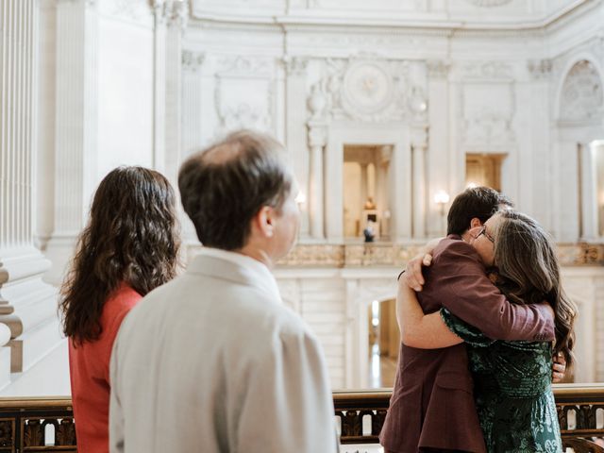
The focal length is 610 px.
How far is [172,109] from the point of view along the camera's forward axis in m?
17.4

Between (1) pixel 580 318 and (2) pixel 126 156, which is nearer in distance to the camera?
(2) pixel 126 156

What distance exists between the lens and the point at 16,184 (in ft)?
13.8

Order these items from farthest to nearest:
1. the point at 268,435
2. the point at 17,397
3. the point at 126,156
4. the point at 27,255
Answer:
the point at 126,156 > the point at 27,255 > the point at 17,397 > the point at 268,435

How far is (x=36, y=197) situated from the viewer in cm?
944

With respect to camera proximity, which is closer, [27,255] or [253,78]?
[27,255]

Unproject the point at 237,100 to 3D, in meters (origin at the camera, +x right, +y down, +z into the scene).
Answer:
(-2.15, -4.20, 20.39)

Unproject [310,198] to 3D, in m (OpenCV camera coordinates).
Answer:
(0.27, -0.94, 20.58)

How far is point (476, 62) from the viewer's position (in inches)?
832

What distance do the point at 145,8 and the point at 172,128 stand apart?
4.16m

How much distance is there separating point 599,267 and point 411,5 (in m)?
10.6

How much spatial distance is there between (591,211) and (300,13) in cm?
1171

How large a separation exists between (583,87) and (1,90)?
20.3 metres

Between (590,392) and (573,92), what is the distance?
20040 millimetres

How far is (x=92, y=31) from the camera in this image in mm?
10078

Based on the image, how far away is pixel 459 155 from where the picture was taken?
21141mm

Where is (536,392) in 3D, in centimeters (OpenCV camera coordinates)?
(88, 62, 230)

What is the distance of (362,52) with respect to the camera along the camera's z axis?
2062 centimetres

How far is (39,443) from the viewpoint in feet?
9.06

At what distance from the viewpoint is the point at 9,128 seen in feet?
13.6

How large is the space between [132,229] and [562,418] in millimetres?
2235

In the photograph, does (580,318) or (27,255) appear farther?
(580,318)

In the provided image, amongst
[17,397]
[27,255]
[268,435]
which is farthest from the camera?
[27,255]
